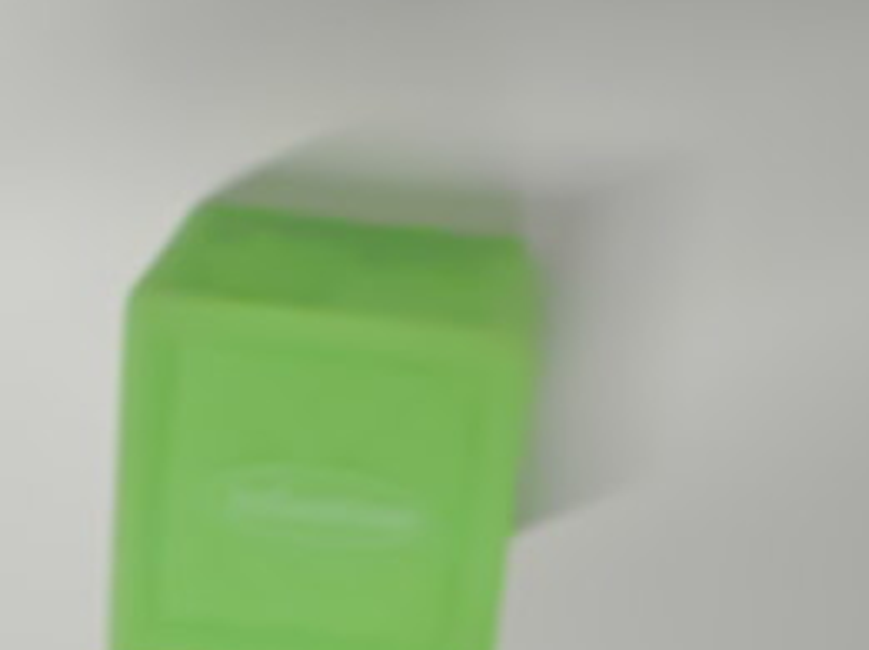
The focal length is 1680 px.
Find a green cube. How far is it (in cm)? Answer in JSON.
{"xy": [331, 375], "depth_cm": 21.9}
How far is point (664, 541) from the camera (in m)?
0.282
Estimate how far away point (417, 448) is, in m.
0.221
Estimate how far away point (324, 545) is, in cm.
22.5
